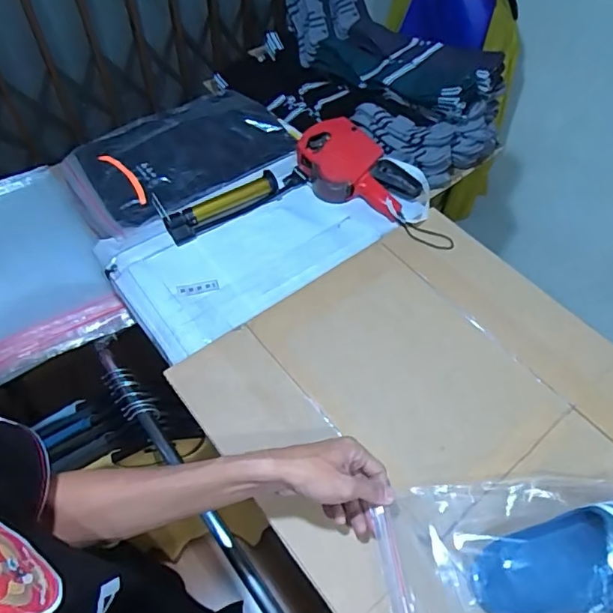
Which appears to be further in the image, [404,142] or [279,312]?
[404,142]

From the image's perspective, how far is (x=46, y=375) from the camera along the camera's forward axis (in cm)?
140.6

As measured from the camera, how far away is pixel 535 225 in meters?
1.747

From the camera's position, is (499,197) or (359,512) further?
(499,197)

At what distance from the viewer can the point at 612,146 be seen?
153.3cm

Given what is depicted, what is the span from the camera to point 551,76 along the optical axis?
5.104 feet

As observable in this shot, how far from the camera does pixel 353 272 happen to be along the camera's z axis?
0.775 meters

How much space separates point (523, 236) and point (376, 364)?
1336mm

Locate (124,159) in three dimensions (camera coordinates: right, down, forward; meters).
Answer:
(-0.326, -0.263, 0.928)

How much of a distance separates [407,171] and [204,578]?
1180mm

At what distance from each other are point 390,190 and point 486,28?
0.781m

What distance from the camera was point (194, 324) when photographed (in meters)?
0.719

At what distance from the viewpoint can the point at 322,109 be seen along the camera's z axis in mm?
1125

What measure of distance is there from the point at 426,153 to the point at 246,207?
0.412m

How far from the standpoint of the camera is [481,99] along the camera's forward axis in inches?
41.83

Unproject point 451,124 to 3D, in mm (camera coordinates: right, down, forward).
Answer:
(289, -364, 1034)

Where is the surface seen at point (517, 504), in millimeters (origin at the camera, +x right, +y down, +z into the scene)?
(230, 216, 566)

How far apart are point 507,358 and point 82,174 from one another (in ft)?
2.557

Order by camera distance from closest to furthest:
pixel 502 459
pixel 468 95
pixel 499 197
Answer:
pixel 502 459, pixel 468 95, pixel 499 197

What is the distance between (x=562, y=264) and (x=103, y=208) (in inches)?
58.70

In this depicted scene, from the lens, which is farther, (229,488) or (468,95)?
(468,95)

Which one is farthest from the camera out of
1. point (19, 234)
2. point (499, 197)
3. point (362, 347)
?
point (499, 197)

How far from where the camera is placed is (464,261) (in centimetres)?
78.3
